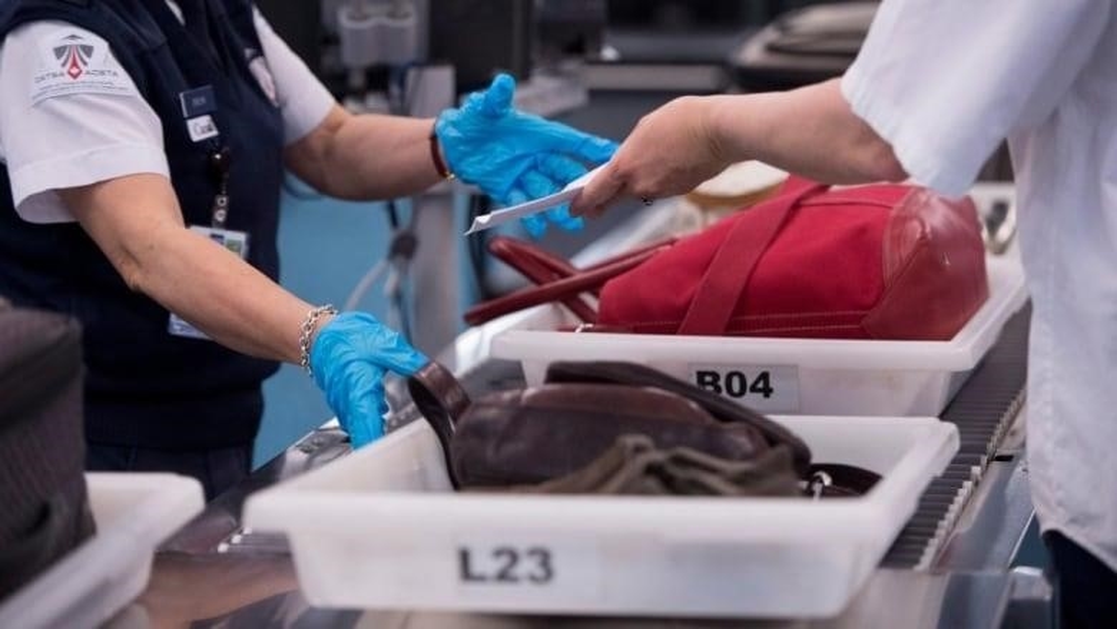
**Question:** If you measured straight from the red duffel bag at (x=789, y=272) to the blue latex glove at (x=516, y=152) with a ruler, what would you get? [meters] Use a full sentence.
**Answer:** A straight line from the red duffel bag at (x=789, y=272) to the blue latex glove at (x=516, y=152) would be 0.527 meters long.

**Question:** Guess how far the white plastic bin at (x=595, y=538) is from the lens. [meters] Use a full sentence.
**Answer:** The white plastic bin at (x=595, y=538) sits 2.043 meters from the camera.

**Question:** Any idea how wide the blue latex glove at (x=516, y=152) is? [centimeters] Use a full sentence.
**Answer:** The physical width of the blue latex glove at (x=516, y=152) comes out to 11.8 centimeters.

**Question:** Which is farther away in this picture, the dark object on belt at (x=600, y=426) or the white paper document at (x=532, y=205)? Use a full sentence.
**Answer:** From the camera's viewpoint, the farther of the dark object on belt at (x=600, y=426) and the white paper document at (x=532, y=205) is the white paper document.

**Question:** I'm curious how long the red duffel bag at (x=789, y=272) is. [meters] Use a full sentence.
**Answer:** In real life, the red duffel bag at (x=789, y=272) is about 0.593 meters long.

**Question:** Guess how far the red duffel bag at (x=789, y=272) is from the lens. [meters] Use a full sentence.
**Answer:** The red duffel bag at (x=789, y=272) appears at a camera distance of 2.863 meters.

